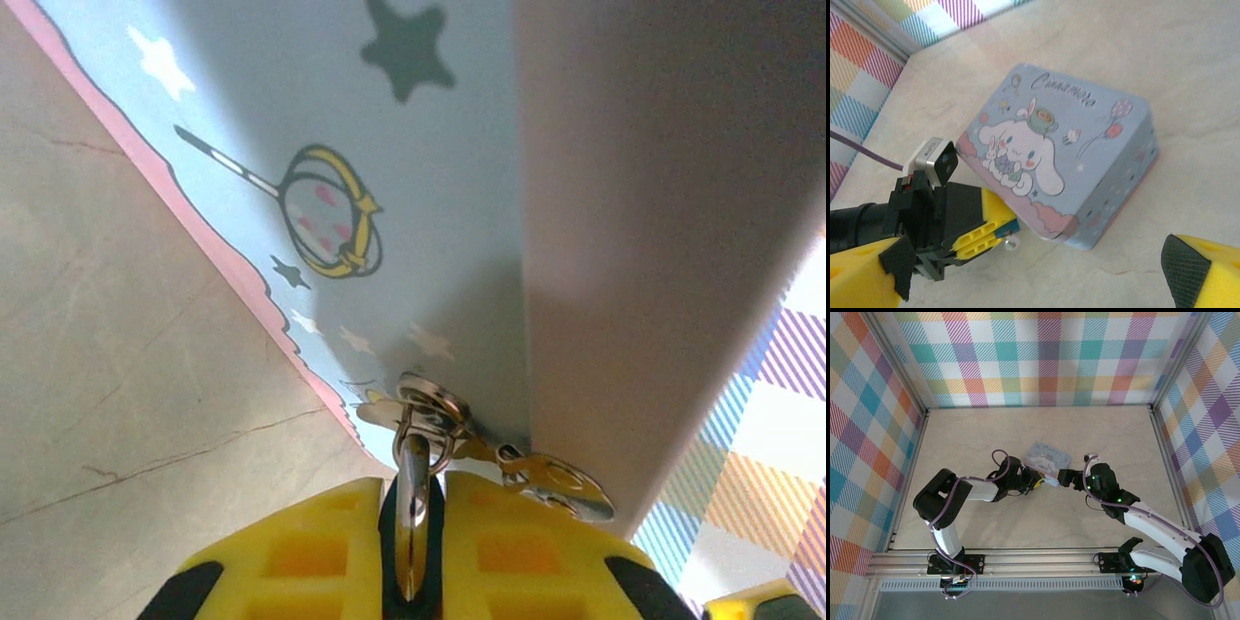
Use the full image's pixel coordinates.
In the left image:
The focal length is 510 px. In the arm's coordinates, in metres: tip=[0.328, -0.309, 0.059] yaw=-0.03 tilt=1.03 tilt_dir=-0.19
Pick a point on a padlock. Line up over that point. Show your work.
Padlock: at (413, 497)
Spot straight below the gripper: (256, 424)
Gap right in the picture ≈ -0.008 m, ignoring height (the point only appears right of the landing spot because of the viewpoint)
Gap up in the picture ≈ 0.016 m, ignoring height (the point only appears below the landing spot because of the viewpoint)
Picture right, in the arm's axes = (cos(yaw), sin(yaw)) = (cos(-0.03), sin(-0.03)) = (1.000, -0.030)
Picture up, in the arm's axes = (-sin(yaw), cos(yaw)) = (0.030, 1.000)
Move = gap right · picture right + gap up · picture up = -0.008 · (1.000, -0.030) + 0.016 · (0.030, 1.000) = (-0.008, 0.016) m
Target = tip + move = (0.328, -0.309) + (-0.008, 0.016) = (0.320, -0.293) m
Distance to move = √((-0.008)² + 0.016²) = 0.018 m
Lined up before the move (within 0.02 m)? 0.018 < 0.02, so yes
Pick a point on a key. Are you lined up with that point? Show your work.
Key: at (561, 481)
Spot straight below the gripper: (256, 424)
Gap right in the picture ≈ 0.008 m
Gap up in the picture ≈ 0.014 m, ignoring height (the point only appears below the landing spot because of the viewpoint)
Picture right, in the arm's axes = (cos(yaw), sin(yaw)) = (cos(-0.03), sin(-0.03)) = (1.000, -0.030)
Picture up, in the arm's axes = (-sin(yaw), cos(yaw)) = (0.030, 1.000)
Move = gap right · picture right + gap up · picture up = 0.008 · (1.000, -0.030) + 0.014 · (0.030, 1.000) = (0.008, 0.014) m
Target = tip + move = (0.328, -0.309) + (0.008, 0.014) = (0.336, -0.295) m
Distance to move = √(0.008² + 0.014²) = 0.016 m
Lined up (within 0.02 m)? 0.016 < 0.02, so yes
